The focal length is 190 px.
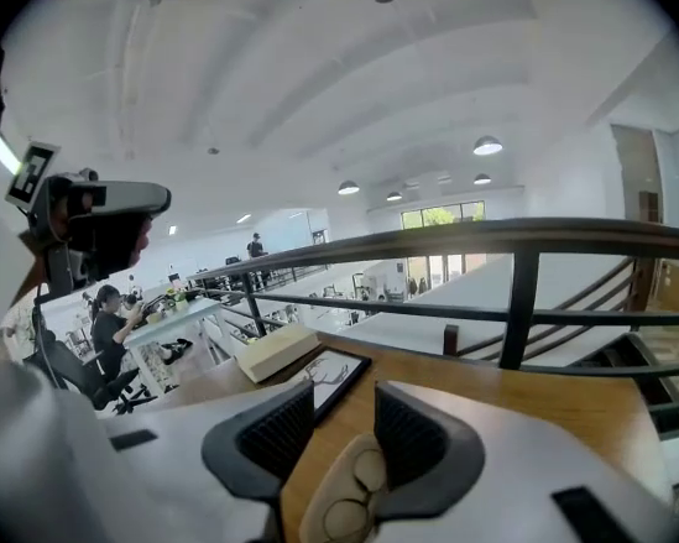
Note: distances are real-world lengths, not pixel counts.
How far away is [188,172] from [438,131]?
6032mm

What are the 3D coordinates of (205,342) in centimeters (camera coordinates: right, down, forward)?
(-183.9, 93.3, 214.8)

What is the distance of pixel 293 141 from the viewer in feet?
12.998

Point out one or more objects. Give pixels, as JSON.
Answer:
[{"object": "person", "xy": [106, 327]}]

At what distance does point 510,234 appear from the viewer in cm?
31.7

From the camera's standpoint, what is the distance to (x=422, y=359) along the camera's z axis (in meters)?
0.373

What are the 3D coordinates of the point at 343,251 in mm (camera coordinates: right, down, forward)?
(12, -63, 599)

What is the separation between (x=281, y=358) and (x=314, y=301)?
39.1 cm

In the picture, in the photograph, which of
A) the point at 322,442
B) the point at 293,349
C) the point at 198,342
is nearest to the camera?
the point at 322,442

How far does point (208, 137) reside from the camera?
2.859m

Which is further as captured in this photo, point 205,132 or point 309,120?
point 309,120

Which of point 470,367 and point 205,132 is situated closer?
point 470,367

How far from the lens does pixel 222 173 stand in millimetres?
3900

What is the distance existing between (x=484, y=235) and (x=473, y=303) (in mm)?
1578

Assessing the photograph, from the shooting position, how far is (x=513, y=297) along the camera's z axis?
34.2 centimetres

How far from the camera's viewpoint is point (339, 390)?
0.318 metres

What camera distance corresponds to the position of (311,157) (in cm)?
478.8

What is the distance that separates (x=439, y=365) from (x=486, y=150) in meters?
3.914
